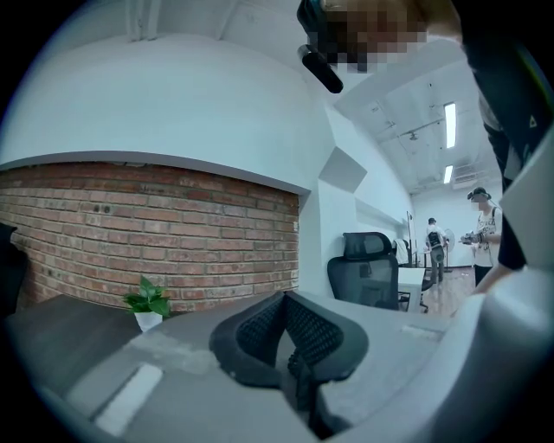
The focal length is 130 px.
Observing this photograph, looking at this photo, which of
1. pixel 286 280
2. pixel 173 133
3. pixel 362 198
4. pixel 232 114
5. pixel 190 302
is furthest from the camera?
pixel 362 198

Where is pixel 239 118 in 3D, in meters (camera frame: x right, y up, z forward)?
(-0.213, 0.552, 0.555)

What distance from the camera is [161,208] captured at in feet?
1.511

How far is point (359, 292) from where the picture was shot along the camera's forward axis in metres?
0.601

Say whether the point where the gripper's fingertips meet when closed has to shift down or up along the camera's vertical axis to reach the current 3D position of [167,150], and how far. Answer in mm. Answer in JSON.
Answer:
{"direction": "up", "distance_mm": 349}

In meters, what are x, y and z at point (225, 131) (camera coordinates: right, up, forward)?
(-0.258, 0.442, 0.513)

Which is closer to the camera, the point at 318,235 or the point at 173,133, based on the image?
the point at 173,133

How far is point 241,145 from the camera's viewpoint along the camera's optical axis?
1.808ft

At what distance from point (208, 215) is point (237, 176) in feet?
0.769

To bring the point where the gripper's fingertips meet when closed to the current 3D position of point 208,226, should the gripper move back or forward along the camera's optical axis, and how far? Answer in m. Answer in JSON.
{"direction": "forward", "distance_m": 0.457}

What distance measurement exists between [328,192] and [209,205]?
671 millimetres

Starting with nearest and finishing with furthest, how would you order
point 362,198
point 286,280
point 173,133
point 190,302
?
1. point 173,133
2. point 190,302
3. point 286,280
4. point 362,198

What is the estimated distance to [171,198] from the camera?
490mm

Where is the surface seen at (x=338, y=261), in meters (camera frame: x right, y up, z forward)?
(0.312, -0.203, 0.651)

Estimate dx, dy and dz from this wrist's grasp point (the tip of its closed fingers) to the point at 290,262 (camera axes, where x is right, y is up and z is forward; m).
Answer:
(0.056, -0.184, 0.666)

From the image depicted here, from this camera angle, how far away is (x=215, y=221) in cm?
58.7

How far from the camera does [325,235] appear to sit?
694 millimetres

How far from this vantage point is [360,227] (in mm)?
1327

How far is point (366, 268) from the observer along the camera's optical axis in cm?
64.7

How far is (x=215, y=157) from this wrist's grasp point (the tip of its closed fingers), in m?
0.579

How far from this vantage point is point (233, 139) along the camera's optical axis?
53.1 centimetres

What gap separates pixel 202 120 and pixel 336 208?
0.873 m

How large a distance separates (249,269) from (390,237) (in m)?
2.495

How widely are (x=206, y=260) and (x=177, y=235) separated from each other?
173mm

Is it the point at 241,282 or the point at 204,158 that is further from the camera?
the point at 241,282

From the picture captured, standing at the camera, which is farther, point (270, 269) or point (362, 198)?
point (362, 198)

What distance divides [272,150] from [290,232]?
0.485 meters
